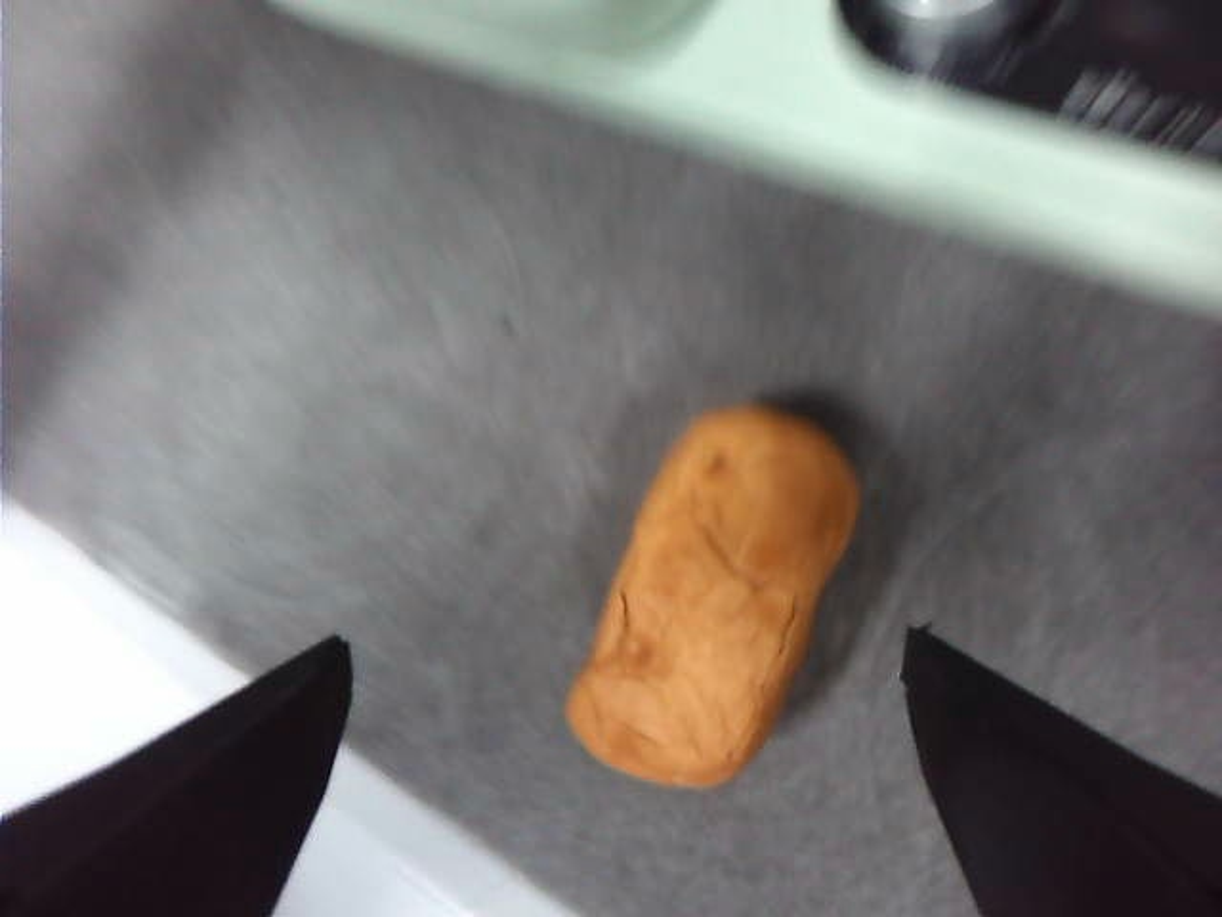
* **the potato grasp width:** 1.7 in
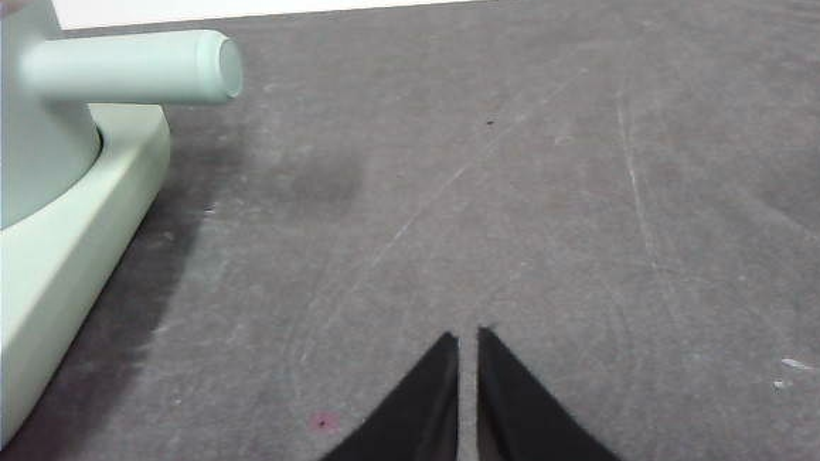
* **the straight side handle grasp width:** 1.1 in
